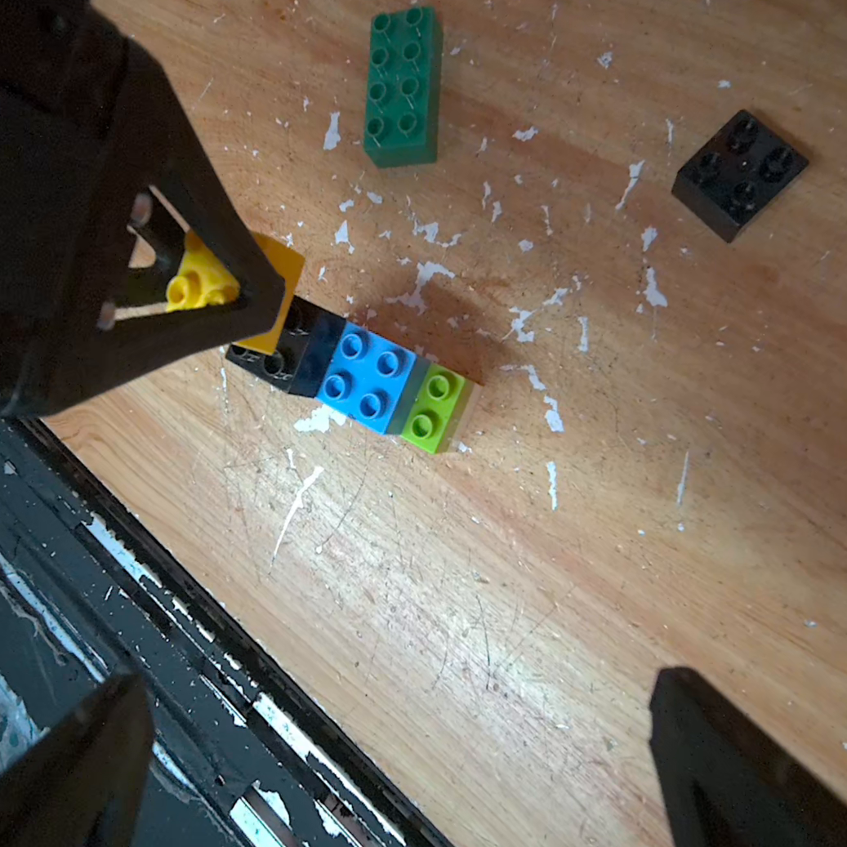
Query: Suppose the robot spins its wrist half a turn around the camera's viewing axis. Would the loose black brick at pixel x=739, y=172 then appear left or right of the dark green brick at pixel x=403, y=87?
Result: Left
Query: If someone said the loose black brick at pixel x=739, y=172 is to the right of the dark green brick at pixel x=403, y=87 in this photo, would they be right?
Result: Yes
